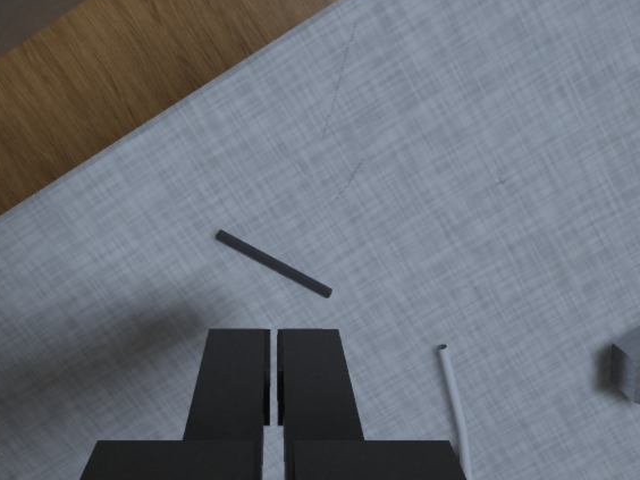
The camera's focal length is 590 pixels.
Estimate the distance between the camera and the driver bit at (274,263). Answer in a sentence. It's 7.4 inches away.
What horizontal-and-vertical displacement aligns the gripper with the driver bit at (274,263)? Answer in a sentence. Translate 0.0 inches to the right and 0.1 inches up.
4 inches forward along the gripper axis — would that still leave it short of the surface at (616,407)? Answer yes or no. No
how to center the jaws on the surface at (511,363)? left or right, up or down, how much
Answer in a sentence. Go 3.2 inches to the right and 1.4 inches down.
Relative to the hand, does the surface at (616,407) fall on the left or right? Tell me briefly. Right!
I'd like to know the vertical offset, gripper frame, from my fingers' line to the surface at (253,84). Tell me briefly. Estimate: 2.3 inches up.
